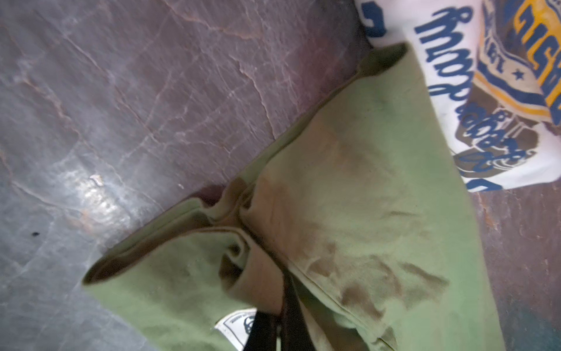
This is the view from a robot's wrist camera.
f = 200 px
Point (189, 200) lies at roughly 102 mm from the camera.
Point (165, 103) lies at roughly 93 mm from the camera.
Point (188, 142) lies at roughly 99 mm from the camera.
